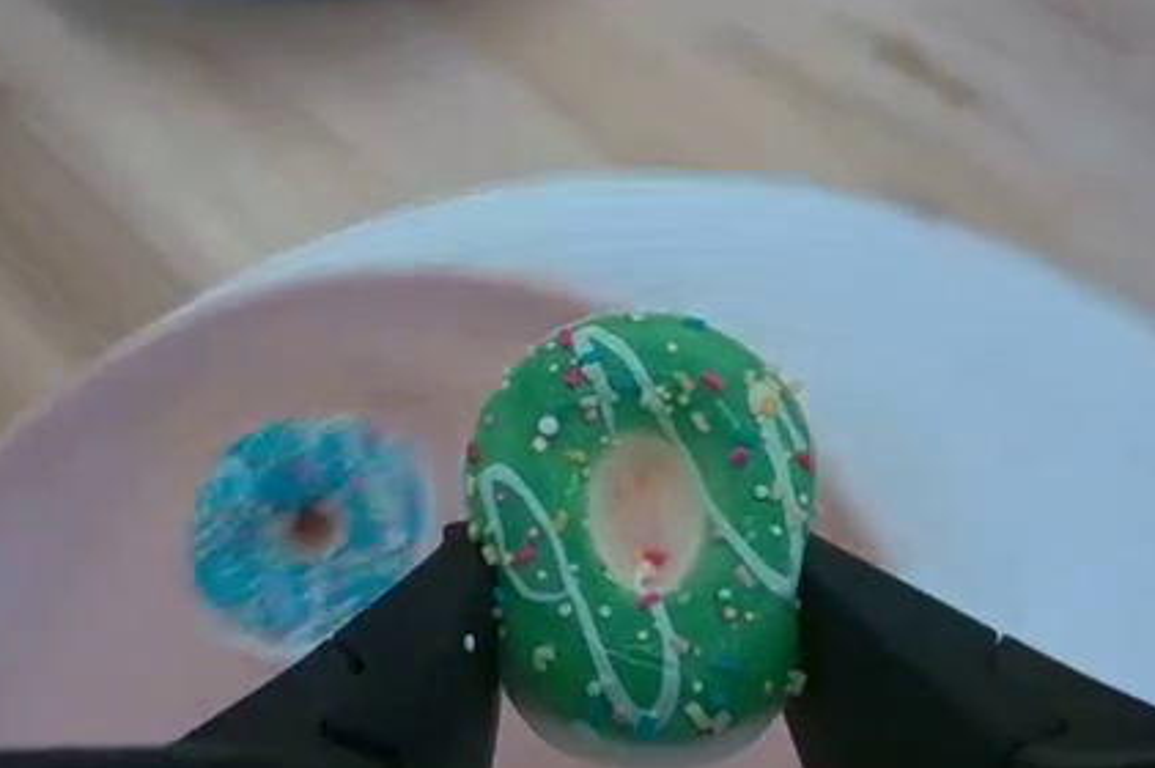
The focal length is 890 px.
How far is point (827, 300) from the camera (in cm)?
20.8
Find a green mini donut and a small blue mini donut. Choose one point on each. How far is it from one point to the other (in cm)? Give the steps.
Green mini donut: pixel (640, 456), depth ≈ 9.2 cm
Small blue mini donut: pixel (311, 522), depth ≈ 16.8 cm
Difference in the image plane ≈ 5.6 cm
Depth difference = 16.8 − 9.2 = 7.6 cm
Distance = √(difference in the image plane² + depth difference²) = √(5.6² + 7.6²) = 9.4 cm
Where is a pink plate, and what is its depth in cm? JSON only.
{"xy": [31, 643], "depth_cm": 16.9}
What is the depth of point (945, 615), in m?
0.079
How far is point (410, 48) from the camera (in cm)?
23.7
